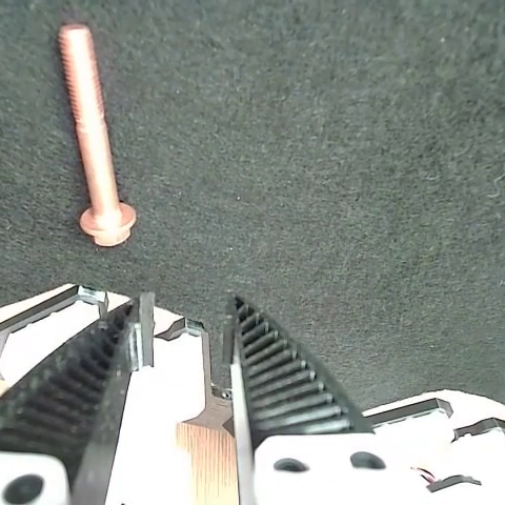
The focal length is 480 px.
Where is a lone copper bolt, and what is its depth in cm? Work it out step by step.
Pixel: (97, 137)
Endpoints: (85, 26), (110, 246)
Size in the image = √((110 - 85)² + (246 - 26)²) = 221 px
Physical size ≈ 7.5 cm
Depth = focal length × physical size / size in the image = 480 × 7.5 / 221 = 16.3 cm
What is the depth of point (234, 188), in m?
0.173
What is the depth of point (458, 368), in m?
0.231
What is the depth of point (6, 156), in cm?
17.1
